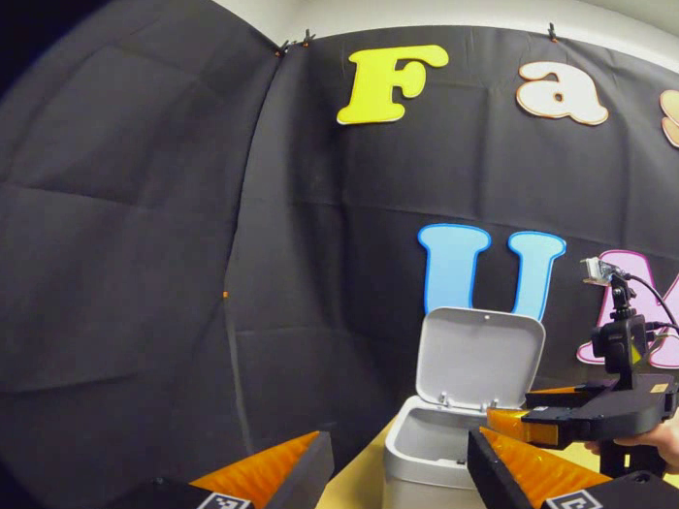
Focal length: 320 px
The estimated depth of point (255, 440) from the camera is 0.740 metres.
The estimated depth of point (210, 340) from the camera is 0.703 metres.
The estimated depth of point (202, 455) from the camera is 0.618 metres.
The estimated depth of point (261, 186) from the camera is 0.787 metres.
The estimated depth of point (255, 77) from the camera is 0.759 metres.
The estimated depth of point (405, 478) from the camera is 0.307 metres.
